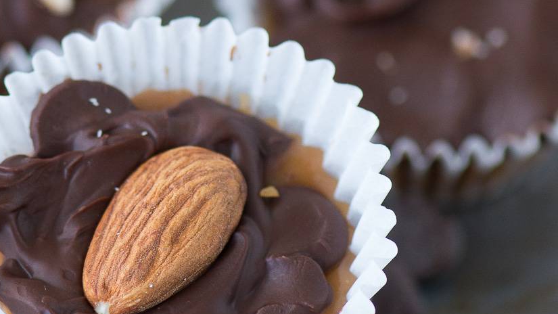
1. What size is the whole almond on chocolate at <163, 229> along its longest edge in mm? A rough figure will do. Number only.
21
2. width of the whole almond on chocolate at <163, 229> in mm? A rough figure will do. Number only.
12
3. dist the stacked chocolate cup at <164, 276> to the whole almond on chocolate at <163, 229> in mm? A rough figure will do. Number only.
5
